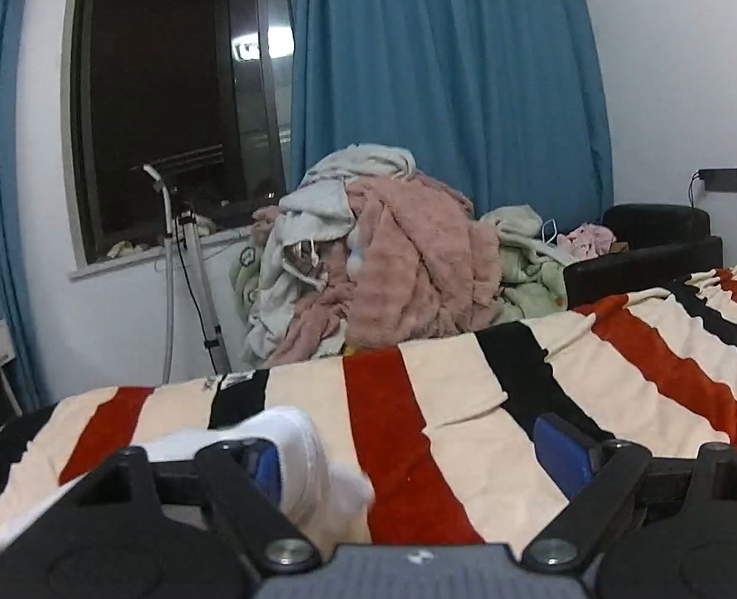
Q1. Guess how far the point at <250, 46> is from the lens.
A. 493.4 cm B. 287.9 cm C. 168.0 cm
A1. C

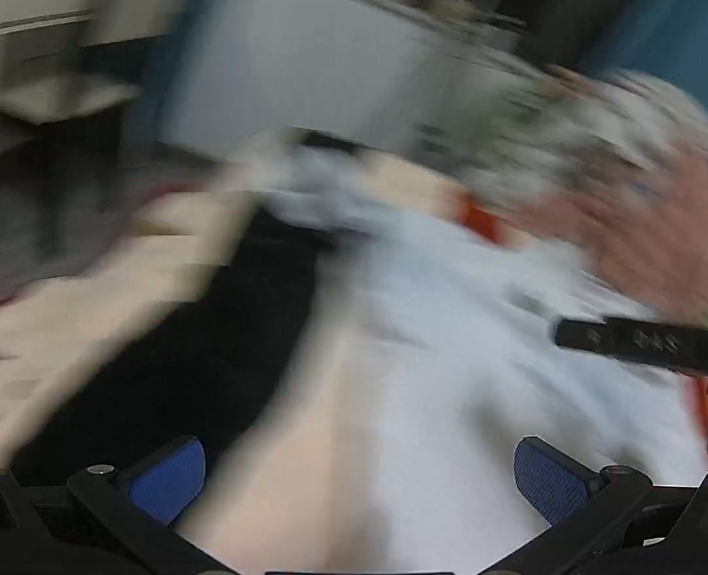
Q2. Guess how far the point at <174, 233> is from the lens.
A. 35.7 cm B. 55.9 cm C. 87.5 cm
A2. A

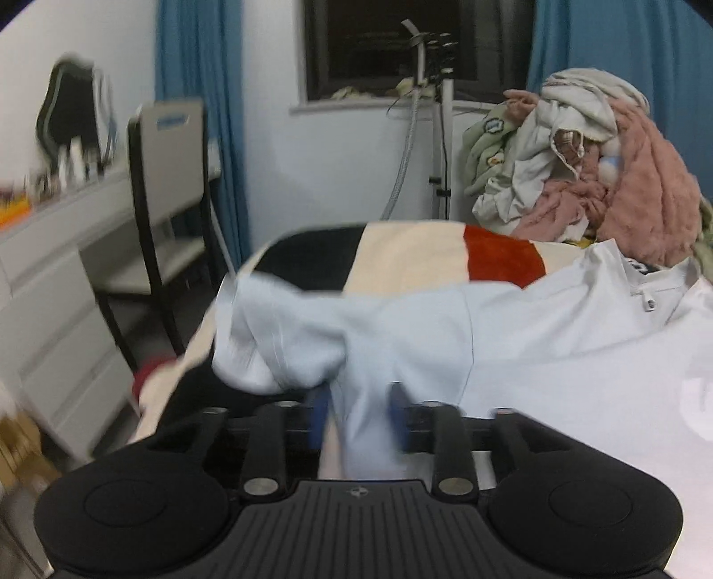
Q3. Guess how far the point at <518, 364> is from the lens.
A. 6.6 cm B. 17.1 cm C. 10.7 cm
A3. B

